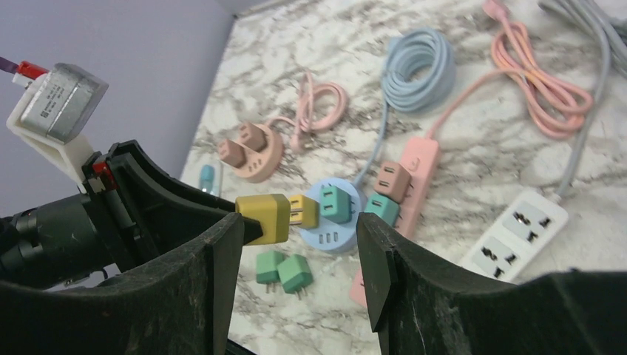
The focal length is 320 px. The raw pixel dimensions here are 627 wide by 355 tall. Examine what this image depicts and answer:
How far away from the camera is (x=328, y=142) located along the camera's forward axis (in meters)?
0.543

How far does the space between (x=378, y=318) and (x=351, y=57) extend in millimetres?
540

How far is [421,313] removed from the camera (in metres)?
0.068

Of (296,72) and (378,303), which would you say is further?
(296,72)

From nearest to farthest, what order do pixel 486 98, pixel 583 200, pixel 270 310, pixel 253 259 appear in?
pixel 583 200
pixel 486 98
pixel 270 310
pixel 253 259

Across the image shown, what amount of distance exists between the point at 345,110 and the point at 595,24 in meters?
0.327

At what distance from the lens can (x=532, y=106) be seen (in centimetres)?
36.3

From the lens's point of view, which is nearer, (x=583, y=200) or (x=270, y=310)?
(x=583, y=200)

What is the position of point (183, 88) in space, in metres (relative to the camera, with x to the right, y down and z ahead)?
(-0.329, -0.228, 0.796)

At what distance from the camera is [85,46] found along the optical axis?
621mm

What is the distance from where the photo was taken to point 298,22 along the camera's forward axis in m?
0.696

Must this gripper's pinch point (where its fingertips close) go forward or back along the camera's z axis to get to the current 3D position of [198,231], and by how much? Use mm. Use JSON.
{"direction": "forward", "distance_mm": 94}

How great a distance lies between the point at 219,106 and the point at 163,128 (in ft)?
0.478

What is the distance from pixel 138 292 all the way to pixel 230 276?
0.210 feet

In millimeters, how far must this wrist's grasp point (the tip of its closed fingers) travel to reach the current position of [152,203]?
125

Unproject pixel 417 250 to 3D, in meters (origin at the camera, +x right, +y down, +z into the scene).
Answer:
(0.031, 0.021, 0.097)

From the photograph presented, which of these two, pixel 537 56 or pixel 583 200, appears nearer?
pixel 583 200

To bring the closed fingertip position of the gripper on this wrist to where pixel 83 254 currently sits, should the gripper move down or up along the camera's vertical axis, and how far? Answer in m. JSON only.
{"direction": "down", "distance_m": 0.031}

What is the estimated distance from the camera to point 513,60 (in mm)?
410

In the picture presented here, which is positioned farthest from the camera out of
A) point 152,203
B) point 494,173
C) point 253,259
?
point 253,259

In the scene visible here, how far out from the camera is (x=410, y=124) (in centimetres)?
46.9

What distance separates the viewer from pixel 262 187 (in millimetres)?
596

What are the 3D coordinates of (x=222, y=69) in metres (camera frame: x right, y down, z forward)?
(-0.237, -0.279, 0.807)

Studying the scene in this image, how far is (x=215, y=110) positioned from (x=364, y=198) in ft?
1.553

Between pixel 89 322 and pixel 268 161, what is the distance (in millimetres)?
527

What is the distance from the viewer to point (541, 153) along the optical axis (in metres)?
0.366

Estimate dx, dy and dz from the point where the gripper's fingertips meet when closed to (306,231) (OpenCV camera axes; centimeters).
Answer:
(-0.7, 5.9, 32.6)
